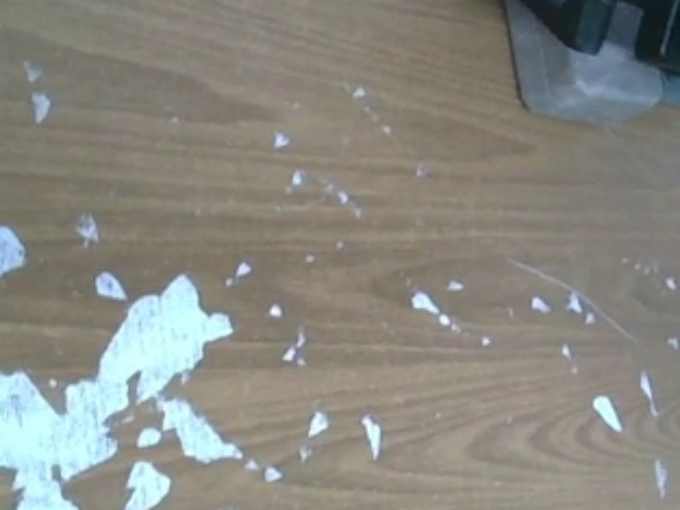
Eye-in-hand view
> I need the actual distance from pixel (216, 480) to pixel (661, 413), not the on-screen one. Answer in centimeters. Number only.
24.2
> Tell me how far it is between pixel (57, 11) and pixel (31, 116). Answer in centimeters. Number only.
3.7
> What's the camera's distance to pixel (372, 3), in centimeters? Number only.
35.6
